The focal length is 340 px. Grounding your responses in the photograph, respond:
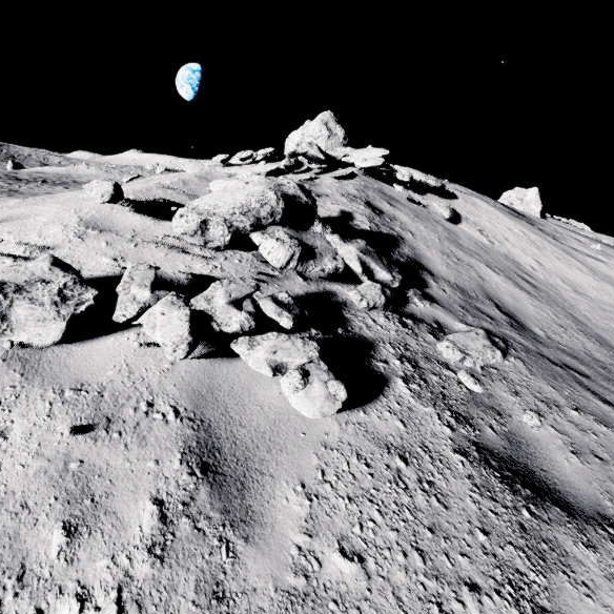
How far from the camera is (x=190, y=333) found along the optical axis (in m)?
2.64

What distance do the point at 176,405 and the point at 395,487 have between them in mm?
1679

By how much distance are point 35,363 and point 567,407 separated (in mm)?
5143

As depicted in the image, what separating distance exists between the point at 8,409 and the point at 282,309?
2112 millimetres

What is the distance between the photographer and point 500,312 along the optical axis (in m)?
6.03

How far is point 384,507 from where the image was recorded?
7.32 ft

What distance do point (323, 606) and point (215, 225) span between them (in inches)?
126

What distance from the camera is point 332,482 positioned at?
2280 millimetres

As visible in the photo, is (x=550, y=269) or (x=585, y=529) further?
(x=550, y=269)

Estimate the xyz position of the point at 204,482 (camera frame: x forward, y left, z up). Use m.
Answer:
(2.06, 0.63, -1.08)

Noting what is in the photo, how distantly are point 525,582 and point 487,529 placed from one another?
310mm

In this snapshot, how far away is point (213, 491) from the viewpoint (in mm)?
2029

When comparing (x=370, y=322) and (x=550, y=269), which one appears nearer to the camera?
(x=370, y=322)

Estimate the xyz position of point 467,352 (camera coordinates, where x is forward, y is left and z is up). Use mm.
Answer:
(3972, -1891, -540)

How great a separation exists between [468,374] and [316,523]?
96.3 inches

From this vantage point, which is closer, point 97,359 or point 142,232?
point 97,359

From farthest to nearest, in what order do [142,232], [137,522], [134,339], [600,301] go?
1. [600,301]
2. [142,232]
3. [134,339]
4. [137,522]

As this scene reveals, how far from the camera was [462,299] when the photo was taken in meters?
5.89

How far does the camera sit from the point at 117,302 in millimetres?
2866

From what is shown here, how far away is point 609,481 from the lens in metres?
3.00

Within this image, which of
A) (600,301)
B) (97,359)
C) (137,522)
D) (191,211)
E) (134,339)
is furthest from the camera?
(600,301)

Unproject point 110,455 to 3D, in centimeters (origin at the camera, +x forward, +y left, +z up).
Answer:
(208, 122, -92)

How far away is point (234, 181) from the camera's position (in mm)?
4591
